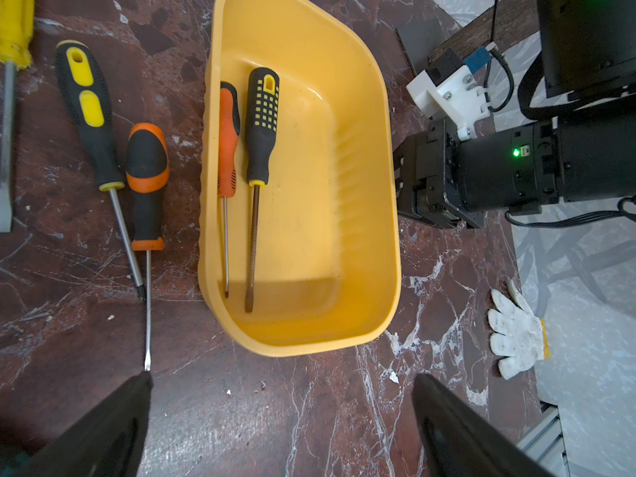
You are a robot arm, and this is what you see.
Q: Seen in the photo, is the orange-and-black screwdriver at (229, 98) positioned left or right of the yellow screwdriver at (9, 17)?
A) left B) right
A: B)
Q: Imagine someone sliding the yellow screwdriver at (9, 17) over to the dotted black-and-yellow screwdriver at (261, 120). Right or left, in the image?
A) right B) left
A: A)
Q: Which is it in the photo: is the yellow screwdriver at (9, 17) up or down from the orange-and-black screwdriver at (229, 98)?
A) down B) up
A: B)
Q: Picture-wise, is the yellow screwdriver at (9, 17) up or down from the dotted black-and-yellow screwdriver at (261, 120)?
A) up B) down
A: A)
Q: Is the gripper's fingertip position short of the yellow screwdriver at (9, 17) after moving 7 in forward?
A) Yes B) No
A: B)
Q: After the gripper moves 5 in in its pointing direction, are the fingertips beyond the point level with the orange-and-black screwdriver at (229, 98)?
A) Yes B) No
A: B)
